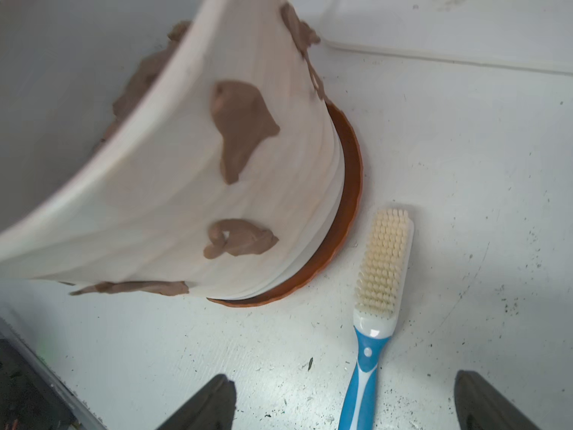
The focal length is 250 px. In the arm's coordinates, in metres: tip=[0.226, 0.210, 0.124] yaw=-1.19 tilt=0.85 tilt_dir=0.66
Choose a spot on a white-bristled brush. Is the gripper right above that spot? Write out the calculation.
White-bristled brush: at (383, 274)
Where the gripper would land: (371, 355)
Offset right in the image ≈ 0.014 m
Offset up in the image ≈ 0.053 m
Image right, in the arm's axes = (cos(yaw), sin(yaw)) = (cos(-1.19), sin(-1.19)) = (0.372, -0.928)
Image up, in the arm's axes = (-sin(yaw), cos(yaw)) = (0.928, 0.372)
Move = offset right × image right + offset up × image up = 0.014 × (0.372, -0.928) + 0.053 × (0.928, 0.372) = (0.054, 0.007) m
New position = tip + move = (0.226, 0.210) + (0.054, 0.007) = (0.280, 0.217) m
Length of the move = √(0.054² + 0.007²) = 0.054 m
Lined up (within 0.02 m)? 0.054 ≥ 0.02, so no
